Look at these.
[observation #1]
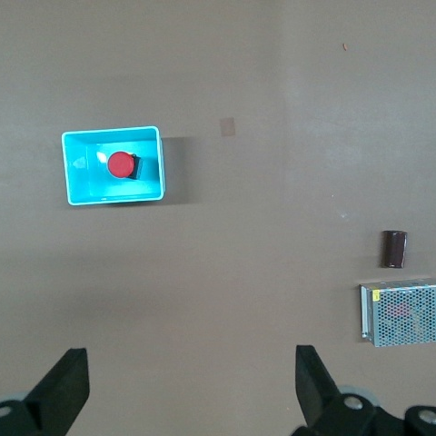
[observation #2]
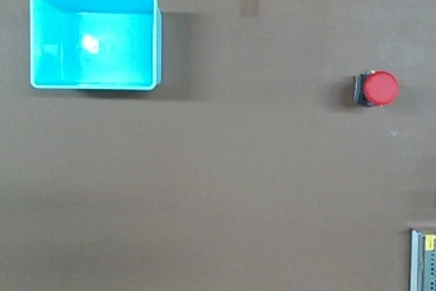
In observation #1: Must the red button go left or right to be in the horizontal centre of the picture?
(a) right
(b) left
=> a
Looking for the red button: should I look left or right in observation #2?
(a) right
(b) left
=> a
